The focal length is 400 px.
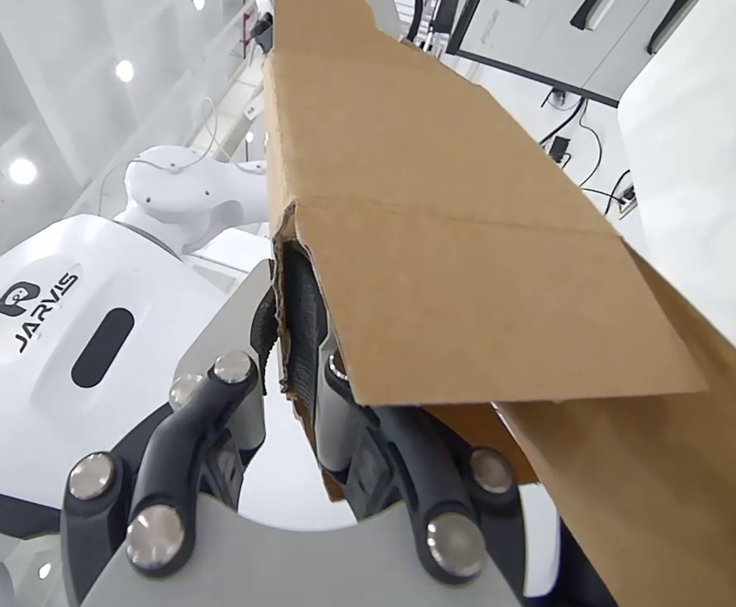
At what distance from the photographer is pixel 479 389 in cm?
7.2

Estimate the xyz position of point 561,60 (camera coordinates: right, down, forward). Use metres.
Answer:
(0.371, -0.465, 0.753)

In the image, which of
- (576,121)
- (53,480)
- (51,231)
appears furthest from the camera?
(576,121)

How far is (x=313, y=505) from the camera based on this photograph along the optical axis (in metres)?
0.358

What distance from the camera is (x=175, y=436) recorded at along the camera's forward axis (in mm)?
70

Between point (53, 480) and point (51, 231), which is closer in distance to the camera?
point (53, 480)

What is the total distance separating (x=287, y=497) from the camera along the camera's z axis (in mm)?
354

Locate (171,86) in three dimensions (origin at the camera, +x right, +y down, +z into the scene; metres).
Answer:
(-2.438, -2.670, 4.392)

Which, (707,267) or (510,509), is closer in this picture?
(510,509)

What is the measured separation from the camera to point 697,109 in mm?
404

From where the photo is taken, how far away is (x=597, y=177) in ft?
5.744

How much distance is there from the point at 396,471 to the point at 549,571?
16.67 inches

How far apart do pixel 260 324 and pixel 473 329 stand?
5.3cm

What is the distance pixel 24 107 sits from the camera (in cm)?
284.3

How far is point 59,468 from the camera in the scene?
0.886 ft

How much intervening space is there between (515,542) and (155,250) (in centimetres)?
38.1

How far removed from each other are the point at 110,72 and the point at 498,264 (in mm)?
4895

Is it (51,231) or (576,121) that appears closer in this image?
(51,231)

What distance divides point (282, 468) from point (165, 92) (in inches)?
210.78

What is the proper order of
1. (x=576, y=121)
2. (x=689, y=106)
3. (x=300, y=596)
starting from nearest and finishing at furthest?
(x=300, y=596), (x=689, y=106), (x=576, y=121)

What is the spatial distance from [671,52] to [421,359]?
0.598 meters

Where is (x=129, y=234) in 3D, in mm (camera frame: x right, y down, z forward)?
(-233, -65, 354)

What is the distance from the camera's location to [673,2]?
0.621 meters
